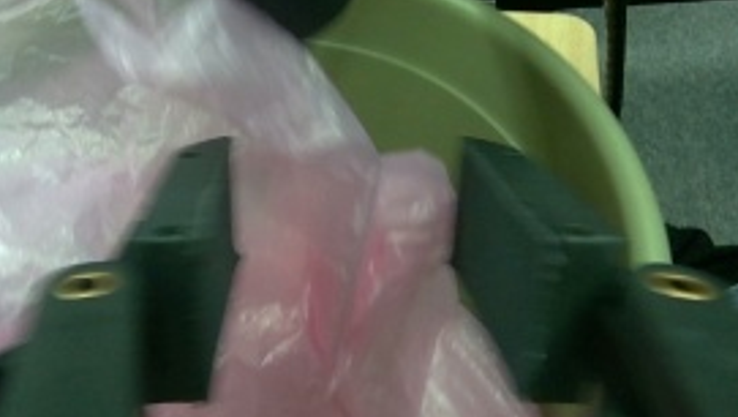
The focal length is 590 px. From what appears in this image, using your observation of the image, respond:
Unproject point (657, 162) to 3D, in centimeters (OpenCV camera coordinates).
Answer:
(54.3, -9.0, 118.9)

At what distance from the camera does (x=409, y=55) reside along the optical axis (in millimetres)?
202

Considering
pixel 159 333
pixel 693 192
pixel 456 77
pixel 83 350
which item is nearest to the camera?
pixel 83 350

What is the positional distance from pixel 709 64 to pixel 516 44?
136.4 centimetres

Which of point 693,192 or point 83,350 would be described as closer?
point 83,350

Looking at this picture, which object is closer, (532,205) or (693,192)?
(532,205)

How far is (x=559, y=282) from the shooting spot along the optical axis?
0.254 feet

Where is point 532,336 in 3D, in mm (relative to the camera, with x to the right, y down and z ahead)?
(21, 17, 81)

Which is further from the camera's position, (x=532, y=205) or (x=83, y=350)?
(x=532, y=205)

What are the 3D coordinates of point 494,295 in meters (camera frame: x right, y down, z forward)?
(0.019, 0.013, 0.094)

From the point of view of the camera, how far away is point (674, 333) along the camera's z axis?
0.065 metres

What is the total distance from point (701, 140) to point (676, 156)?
0.067m

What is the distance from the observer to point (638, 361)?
0.068m

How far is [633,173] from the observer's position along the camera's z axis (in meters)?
0.142

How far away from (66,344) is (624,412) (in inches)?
2.44

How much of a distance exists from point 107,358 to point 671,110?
137.7 centimetres

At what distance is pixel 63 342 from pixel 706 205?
1.245 m

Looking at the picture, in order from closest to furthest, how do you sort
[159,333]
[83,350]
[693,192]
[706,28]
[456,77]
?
1. [83,350]
2. [159,333]
3. [456,77]
4. [693,192]
5. [706,28]

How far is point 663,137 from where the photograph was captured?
1221 millimetres

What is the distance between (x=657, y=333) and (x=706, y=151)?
1.292m

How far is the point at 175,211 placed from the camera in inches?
3.18

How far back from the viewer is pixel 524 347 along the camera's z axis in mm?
84

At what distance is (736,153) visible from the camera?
1190 mm
